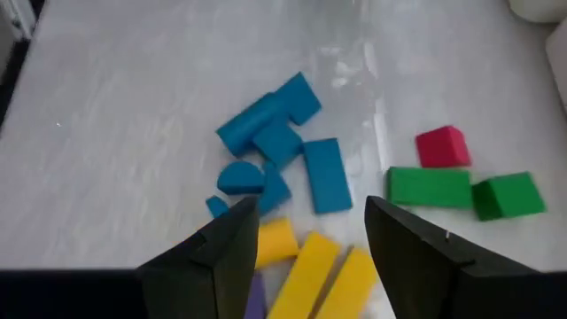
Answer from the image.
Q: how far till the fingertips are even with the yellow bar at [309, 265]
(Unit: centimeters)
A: 7.5
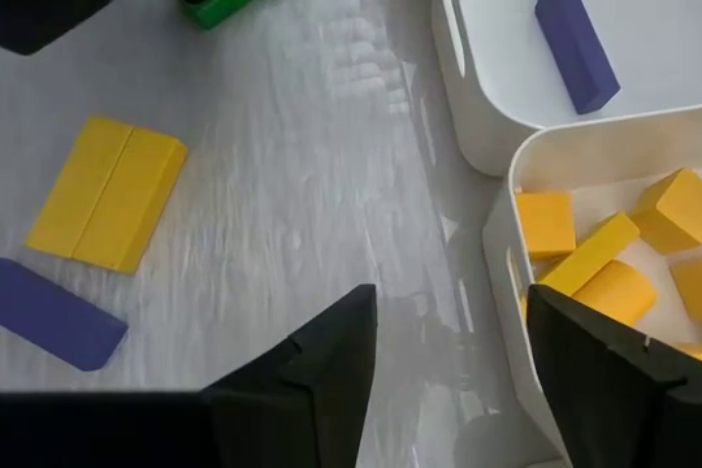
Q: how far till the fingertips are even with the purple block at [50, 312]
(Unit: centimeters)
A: 8.5
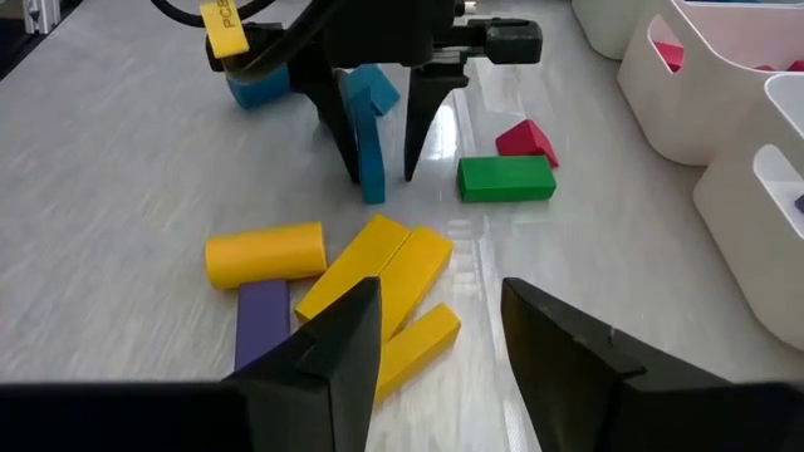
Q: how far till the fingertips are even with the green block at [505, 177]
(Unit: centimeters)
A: 16.6
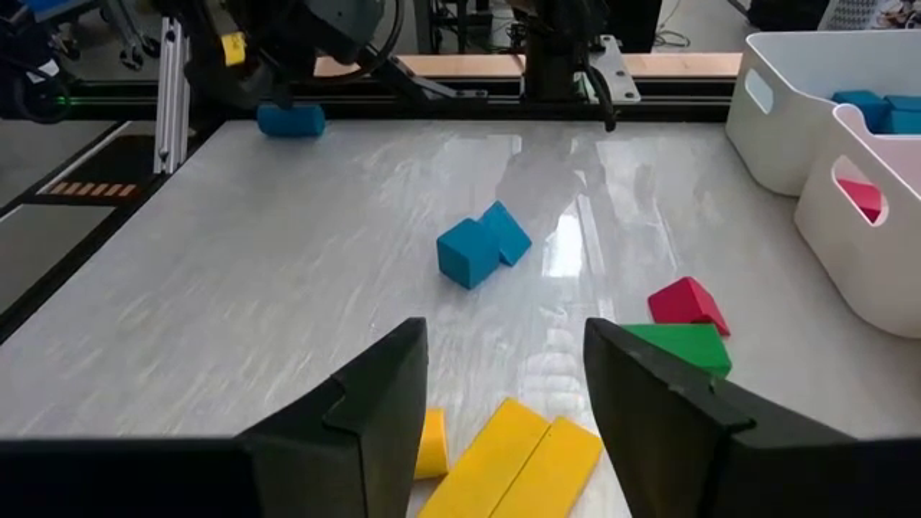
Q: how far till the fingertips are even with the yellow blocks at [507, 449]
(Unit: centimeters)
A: 7.4
